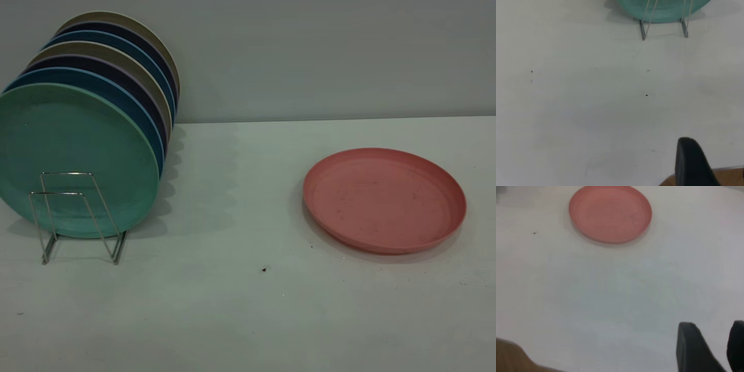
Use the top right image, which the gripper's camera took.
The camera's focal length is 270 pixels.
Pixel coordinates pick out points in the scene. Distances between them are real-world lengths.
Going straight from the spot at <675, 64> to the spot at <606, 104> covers 162 millimetres.
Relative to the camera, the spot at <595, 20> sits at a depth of 578 millimetres.
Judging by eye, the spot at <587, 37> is 555 millimetres from the camera.
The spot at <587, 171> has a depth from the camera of 412 millimetres.
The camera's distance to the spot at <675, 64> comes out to 528 millimetres.
